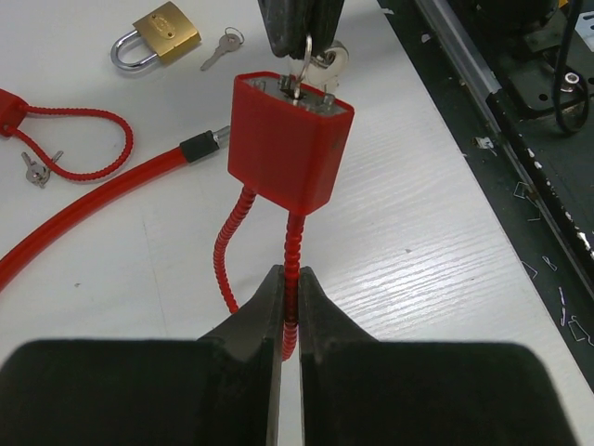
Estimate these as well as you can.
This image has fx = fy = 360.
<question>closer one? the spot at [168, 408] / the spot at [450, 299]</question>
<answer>The spot at [168, 408]</answer>
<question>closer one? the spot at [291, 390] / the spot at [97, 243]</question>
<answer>The spot at [291, 390]</answer>
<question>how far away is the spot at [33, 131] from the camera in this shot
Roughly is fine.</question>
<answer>0.29 m</answer>
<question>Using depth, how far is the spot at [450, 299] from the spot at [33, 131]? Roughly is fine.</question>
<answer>0.35 m</answer>
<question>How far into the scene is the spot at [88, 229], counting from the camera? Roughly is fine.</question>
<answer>0.26 m</answer>
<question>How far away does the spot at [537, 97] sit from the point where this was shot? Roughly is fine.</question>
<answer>0.27 m</answer>
